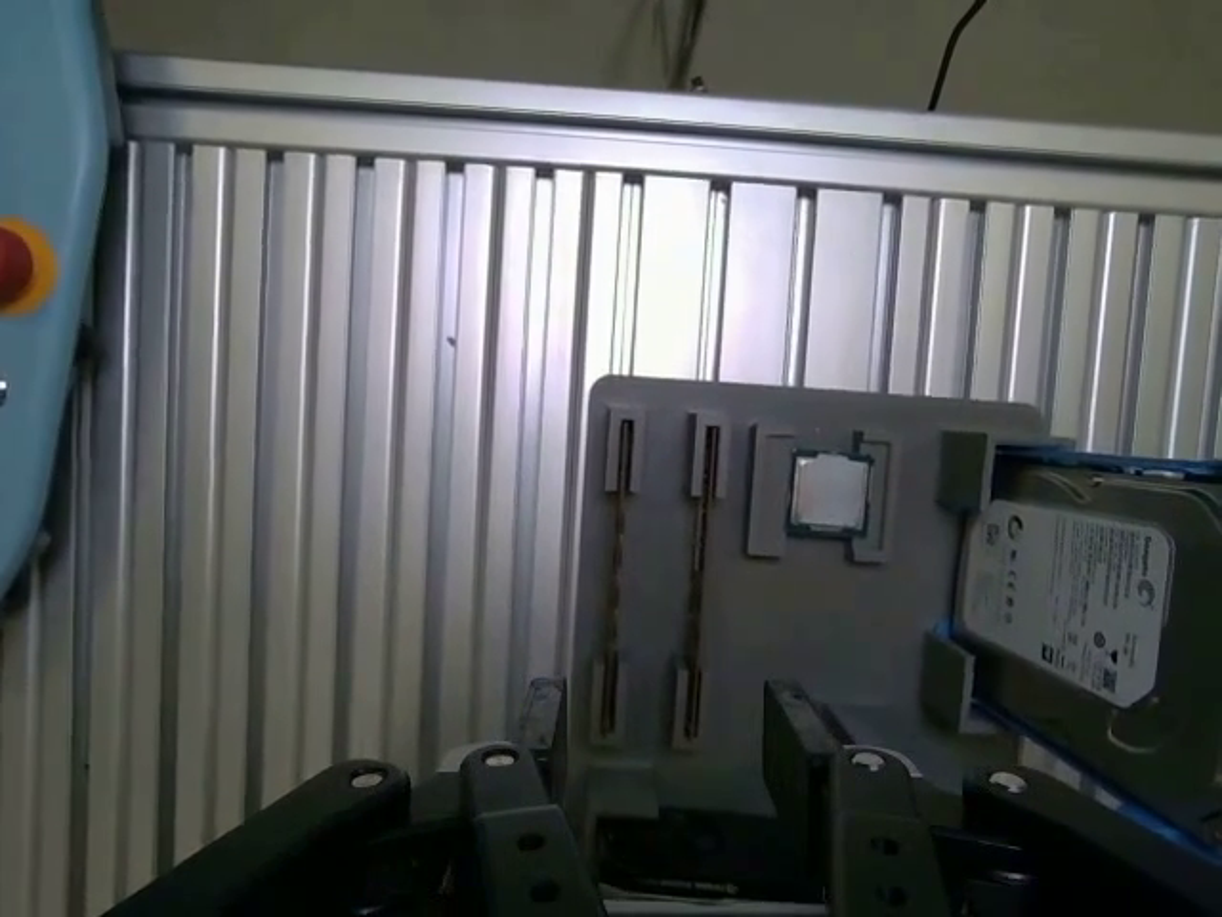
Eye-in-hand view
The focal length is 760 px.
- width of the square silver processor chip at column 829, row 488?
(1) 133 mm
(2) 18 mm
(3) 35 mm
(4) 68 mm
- 3
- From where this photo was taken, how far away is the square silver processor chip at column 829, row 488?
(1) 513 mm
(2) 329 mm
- 2
